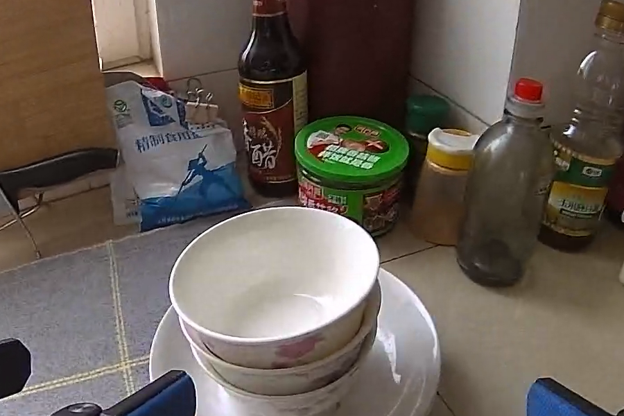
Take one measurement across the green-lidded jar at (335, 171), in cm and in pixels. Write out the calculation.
Actual size ≈ 9.7 cm
Edges: (296, 165), (402, 183)
Size in the image = √((402 - 296)² + (183 - 165)²) = 108 px
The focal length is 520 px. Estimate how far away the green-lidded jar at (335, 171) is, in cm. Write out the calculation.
Distance from the camera = focal length × actual size / size in the image = 520 × 9.7 / 108 = 46.7 cm
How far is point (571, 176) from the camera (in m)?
0.439
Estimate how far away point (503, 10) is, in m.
0.389
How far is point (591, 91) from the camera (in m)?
0.405
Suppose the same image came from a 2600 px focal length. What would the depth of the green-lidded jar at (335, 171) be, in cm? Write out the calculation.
Distance from the camera = focal length × actual size / size in the image = 2600 × 9.7 / 108 = 233.5 cm
